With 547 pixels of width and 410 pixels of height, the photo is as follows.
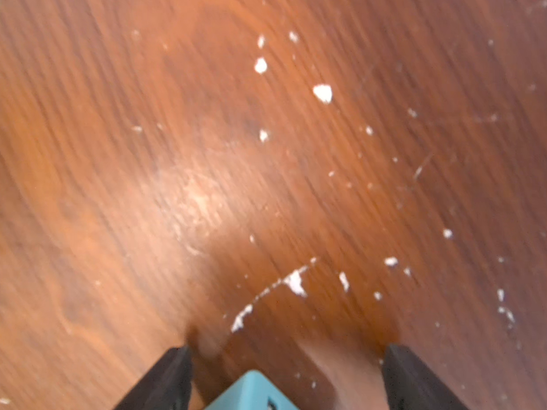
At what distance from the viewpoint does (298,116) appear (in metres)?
0.085

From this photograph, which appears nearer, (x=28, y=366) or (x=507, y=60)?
(x=507, y=60)

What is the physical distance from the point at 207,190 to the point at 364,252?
5.1cm

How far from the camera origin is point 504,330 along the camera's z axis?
0.096m

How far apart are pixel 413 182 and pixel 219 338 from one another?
0.076 meters

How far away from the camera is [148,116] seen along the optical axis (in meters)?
0.086

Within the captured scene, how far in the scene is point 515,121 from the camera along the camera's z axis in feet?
0.277

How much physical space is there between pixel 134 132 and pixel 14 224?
0.161ft

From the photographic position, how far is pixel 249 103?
8.5cm

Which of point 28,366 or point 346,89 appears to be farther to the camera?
point 28,366

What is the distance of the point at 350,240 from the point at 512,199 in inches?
1.90

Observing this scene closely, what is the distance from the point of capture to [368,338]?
0.097 m

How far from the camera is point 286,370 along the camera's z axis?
10.1 centimetres

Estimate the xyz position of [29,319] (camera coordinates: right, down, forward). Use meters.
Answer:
(-0.082, 0.036, 0.101)

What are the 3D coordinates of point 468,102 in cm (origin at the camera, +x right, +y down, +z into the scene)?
(5.5, -2.7, 8.4)

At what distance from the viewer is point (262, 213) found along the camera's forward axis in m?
0.091

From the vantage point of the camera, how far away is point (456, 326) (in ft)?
0.315

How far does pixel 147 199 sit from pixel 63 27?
1.99 inches

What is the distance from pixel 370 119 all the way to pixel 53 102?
9.3 cm

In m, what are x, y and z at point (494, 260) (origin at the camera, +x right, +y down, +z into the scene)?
(0.067, 0.015, 0.092)
